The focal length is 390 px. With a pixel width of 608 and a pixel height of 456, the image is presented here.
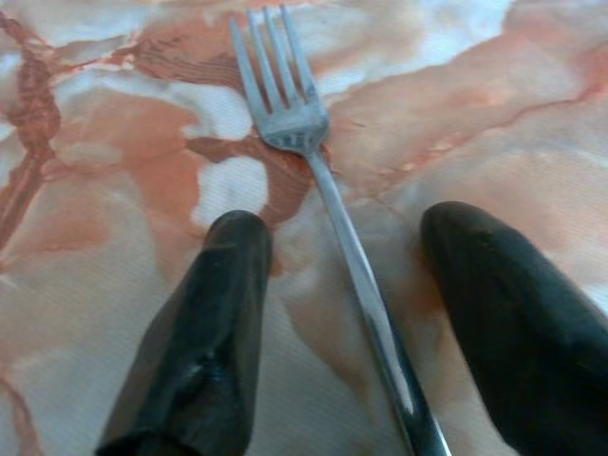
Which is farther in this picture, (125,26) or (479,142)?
(125,26)

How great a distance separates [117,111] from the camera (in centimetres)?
13.1

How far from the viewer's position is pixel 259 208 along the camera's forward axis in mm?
111

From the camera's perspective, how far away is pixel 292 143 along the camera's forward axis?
11.9cm

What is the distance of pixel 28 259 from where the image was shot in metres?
0.11

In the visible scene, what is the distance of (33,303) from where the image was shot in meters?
0.10

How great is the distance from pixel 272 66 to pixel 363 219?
68 millimetres

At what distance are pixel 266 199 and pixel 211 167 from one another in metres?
0.02

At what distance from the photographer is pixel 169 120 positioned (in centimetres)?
12.8

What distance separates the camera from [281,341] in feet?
0.30

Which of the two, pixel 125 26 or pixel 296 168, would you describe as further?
pixel 125 26

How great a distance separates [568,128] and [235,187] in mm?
105

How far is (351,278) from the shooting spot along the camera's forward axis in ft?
0.32

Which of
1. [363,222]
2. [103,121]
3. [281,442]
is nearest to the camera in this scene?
[281,442]

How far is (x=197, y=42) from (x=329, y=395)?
0.13 meters

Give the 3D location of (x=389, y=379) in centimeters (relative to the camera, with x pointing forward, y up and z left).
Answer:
(8.7, -3.5, -1.9)

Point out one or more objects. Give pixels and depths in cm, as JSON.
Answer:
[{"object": "fork", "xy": [323, 190], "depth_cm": 11.2}]

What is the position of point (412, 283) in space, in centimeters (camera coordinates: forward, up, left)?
(9.8, -1.5, -2.8)
